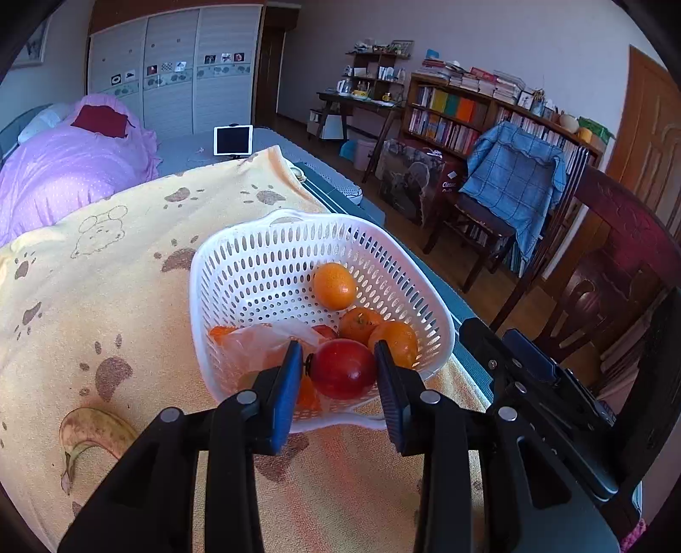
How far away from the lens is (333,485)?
0.140 m

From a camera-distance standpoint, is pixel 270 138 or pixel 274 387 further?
pixel 270 138

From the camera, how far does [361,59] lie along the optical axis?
221.5 cm

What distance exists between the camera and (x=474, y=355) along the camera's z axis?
0.453 ft

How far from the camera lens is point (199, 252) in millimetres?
173

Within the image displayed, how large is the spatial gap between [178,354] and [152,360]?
0.027m

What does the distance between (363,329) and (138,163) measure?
1.459 metres

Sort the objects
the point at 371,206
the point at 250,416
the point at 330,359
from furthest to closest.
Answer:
the point at 371,206 → the point at 330,359 → the point at 250,416

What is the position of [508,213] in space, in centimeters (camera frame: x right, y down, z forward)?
(101.3, -39.9, 128.0)

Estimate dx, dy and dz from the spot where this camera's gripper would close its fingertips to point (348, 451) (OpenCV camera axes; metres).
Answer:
(0.008, 0.088, 0.030)

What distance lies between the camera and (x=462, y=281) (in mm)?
1446

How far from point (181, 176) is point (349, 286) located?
0.362m

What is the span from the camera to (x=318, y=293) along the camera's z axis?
235mm

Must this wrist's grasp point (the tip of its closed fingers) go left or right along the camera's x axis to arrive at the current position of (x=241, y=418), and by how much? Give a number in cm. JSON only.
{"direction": "left", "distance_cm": 2.8}

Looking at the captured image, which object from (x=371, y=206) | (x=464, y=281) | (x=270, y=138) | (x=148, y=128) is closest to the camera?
(x=371, y=206)

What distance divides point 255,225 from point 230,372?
122mm

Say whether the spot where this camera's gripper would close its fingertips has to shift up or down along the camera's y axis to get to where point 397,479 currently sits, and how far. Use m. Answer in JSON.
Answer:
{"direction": "down", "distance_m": 0.110}

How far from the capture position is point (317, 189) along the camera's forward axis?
44.1cm

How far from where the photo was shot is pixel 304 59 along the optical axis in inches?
123.13

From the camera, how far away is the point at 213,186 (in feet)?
1.207

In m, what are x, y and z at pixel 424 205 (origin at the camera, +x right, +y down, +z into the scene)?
(0.609, -0.528, 1.715)

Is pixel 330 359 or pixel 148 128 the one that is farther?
pixel 148 128

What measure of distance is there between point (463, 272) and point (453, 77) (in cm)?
149.5

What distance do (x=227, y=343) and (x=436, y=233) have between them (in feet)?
5.084

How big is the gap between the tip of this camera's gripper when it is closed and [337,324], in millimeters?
109

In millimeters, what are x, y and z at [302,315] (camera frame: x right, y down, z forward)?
(-32, 32, 239)
